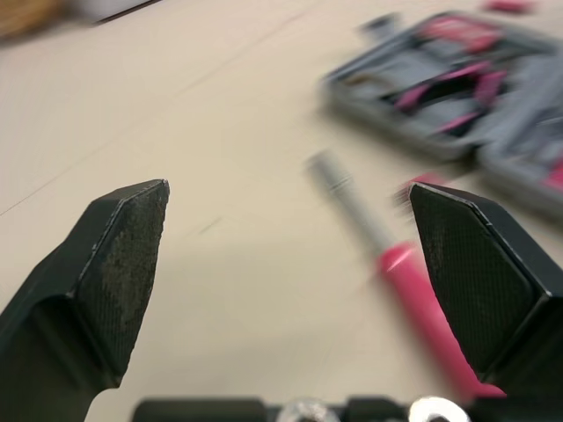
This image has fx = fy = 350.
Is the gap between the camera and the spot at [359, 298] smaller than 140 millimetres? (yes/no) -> no
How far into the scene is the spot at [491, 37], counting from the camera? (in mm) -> 287 millimetres
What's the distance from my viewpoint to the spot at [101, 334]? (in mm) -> 62 millimetres
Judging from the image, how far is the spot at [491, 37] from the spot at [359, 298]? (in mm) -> 261 millimetres
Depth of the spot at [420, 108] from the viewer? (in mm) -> 248 millimetres
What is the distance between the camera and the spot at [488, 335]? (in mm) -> 66 millimetres
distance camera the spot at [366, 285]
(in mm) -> 185 millimetres
